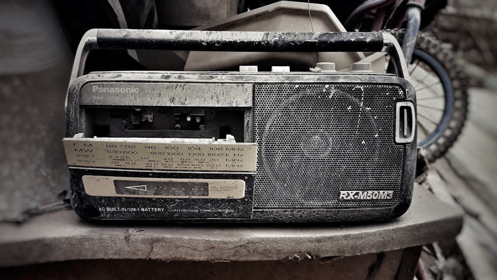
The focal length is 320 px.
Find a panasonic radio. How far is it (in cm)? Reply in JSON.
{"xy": [239, 134], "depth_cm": 30.5}
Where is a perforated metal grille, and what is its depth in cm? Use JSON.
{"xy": [325, 145], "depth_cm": 30.1}
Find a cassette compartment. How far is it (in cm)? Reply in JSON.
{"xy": [163, 122], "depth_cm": 30.4}
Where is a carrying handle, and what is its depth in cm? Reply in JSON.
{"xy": [238, 44], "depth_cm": 31.1}
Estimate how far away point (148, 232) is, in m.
0.32
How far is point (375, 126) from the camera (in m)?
0.30
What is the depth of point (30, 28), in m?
0.36
